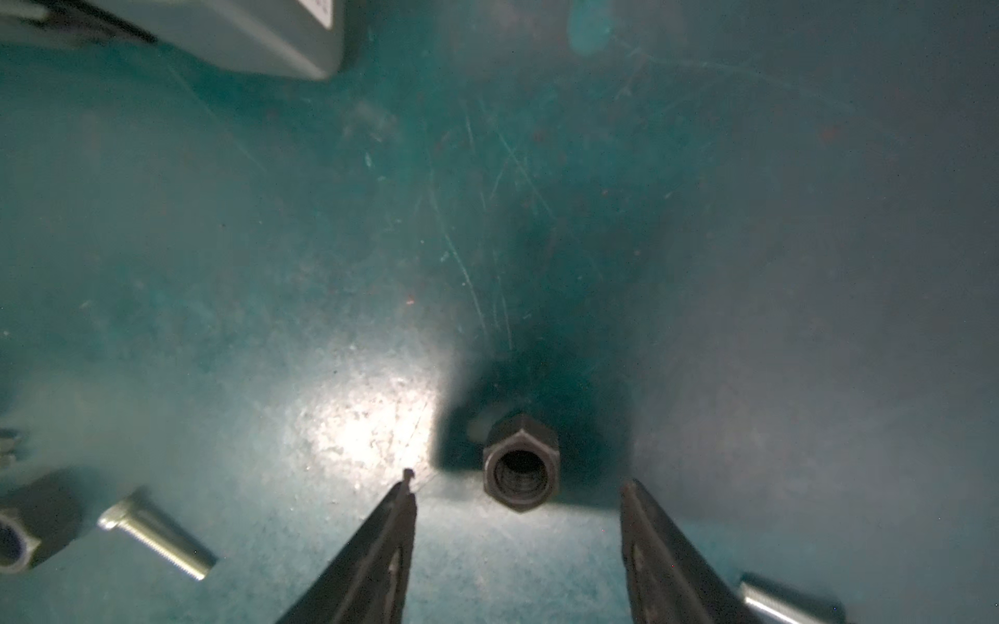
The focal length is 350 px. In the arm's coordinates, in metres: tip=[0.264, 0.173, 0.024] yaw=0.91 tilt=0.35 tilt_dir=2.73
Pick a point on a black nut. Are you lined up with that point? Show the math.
Black nut: pixel (520, 469)
Where the gripper would land: (512, 484)
Offset right in the image ≈ 0.002 m
Offset up in the image ≈ 0.000 m
Image right, in the arm's axes = (cos(yaw), sin(yaw)) = (cos(0.91), sin(0.91)) = (0.614, 0.790)
Image up, in the arm's axes = (-sin(yaw), cos(yaw)) = (-0.790, 0.614)
Move = offset right * image right + offset up * image up = 0.002 * (0.614, 0.790) + 0.000 * (-0.790, 0.614) = (0.001, 0.002) m
New position = tip + move = (0.264, 0.173) + (0.001, 0.002) = (0.265, 0.175) m
Length of the move = sqrt(0.001^2 + 0.002^2) = 0.002 m
Lined up (within 0.02 m)? 0.002 < 0.02, so yes
